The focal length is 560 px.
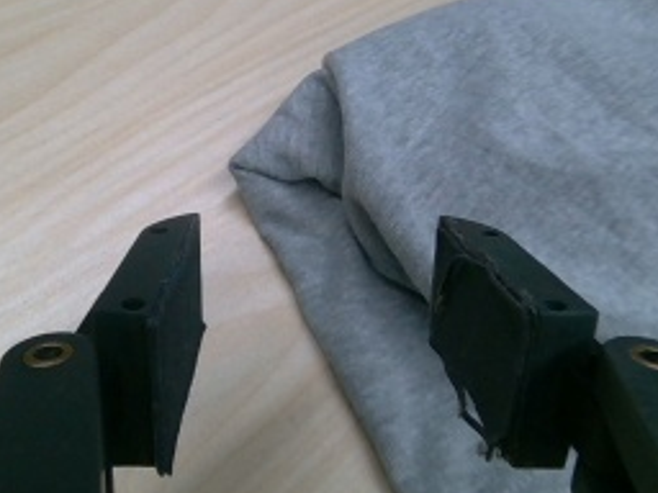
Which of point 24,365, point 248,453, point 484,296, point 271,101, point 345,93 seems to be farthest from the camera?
point 271,101

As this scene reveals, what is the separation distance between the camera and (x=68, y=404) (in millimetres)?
59

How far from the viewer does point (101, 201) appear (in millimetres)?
164

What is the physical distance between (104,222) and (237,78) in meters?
0.074

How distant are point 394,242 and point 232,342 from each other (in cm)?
5.1

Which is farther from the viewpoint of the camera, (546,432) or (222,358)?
(222,358)

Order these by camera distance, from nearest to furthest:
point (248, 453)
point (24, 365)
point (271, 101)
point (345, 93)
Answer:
1. point (24, 365)
2. point (248, 453)
3. point (345, 93)
4. point (271, 101)

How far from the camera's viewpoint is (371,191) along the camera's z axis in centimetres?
15.4

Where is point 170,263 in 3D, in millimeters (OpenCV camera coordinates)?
(-25, 3, 85)

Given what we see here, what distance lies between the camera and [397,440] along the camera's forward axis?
0.144m

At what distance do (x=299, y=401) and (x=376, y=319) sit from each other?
1.21 inches

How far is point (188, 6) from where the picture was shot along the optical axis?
0.211m

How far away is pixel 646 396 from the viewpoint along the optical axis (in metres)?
0.066

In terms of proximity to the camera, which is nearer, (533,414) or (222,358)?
(533,414)

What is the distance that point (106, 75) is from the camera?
0.187m

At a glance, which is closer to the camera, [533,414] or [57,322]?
[533,414]

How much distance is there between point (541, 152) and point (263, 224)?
87 millimetres

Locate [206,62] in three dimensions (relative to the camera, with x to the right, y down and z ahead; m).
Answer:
(-0.045, -0.067, 0.199)

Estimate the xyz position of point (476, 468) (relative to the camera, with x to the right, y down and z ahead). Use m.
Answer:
(0.036, 0.054, 0.142)

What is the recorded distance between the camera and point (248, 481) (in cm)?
13.6

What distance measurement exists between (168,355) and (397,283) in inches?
3.68

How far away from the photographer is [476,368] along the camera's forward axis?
90 millimetres

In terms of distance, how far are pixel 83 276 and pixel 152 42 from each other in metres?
0.096
